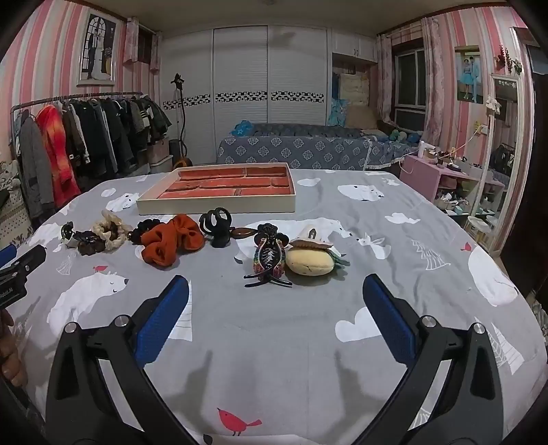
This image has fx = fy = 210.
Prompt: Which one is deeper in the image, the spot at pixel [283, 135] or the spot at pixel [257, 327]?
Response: the spot at pixel [283, 135]

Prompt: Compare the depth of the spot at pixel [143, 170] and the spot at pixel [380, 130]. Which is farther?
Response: the spot at pixel [380, 130]

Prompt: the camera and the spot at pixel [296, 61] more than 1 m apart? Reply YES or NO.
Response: YES

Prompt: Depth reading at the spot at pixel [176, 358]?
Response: 0.14 m

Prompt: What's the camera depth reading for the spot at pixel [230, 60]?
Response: 2.77 m

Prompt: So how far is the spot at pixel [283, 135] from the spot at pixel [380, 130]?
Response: 1.72 m

